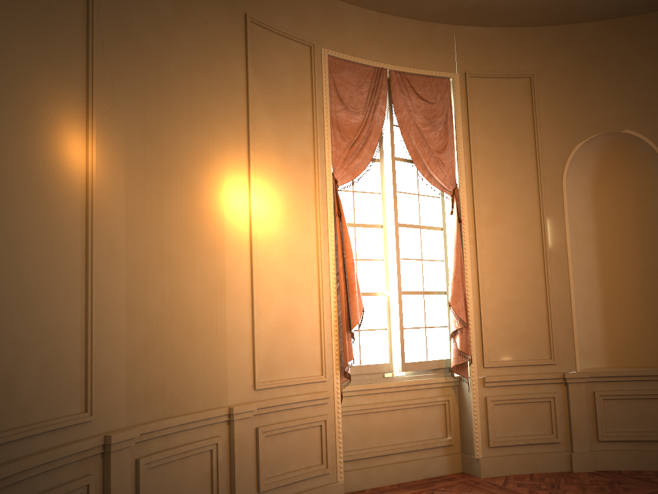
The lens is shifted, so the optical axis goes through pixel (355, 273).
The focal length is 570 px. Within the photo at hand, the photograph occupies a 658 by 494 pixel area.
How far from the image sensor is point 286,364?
4306 millimetres

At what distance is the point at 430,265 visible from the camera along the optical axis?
5394 mm

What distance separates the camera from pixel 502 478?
505 cm

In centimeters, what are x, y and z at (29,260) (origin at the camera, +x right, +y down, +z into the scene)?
(-145, -6, 255)

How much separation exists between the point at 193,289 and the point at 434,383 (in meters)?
2.54

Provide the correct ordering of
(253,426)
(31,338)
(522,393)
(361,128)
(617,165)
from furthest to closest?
1. (617,165)
2. (522,393)
3. (361,128)
4. (253,426)
5. (31,338)

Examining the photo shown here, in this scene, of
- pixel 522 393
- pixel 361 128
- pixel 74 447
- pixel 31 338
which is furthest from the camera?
pixel 522 393

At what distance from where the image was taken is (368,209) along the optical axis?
5.22 m

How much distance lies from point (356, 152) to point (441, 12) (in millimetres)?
1634

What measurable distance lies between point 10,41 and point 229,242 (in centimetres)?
181

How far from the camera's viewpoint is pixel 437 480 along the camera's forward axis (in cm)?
506

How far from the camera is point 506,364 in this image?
17.2 ft

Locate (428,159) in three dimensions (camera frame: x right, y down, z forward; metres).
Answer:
(0.68, -1.04, 5.25)

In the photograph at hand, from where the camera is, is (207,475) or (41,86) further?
(207,475)

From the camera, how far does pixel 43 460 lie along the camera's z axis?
249 cm

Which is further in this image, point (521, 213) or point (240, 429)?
point (521, 213)

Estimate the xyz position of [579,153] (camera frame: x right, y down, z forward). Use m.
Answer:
(2.23, -1.19, 5.65)

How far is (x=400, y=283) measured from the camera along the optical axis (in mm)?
5128

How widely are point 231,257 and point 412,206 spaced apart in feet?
6.61

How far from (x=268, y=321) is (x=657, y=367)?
12.3 feet

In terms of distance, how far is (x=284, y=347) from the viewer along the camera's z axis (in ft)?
14.1

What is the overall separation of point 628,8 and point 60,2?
16.1 ft
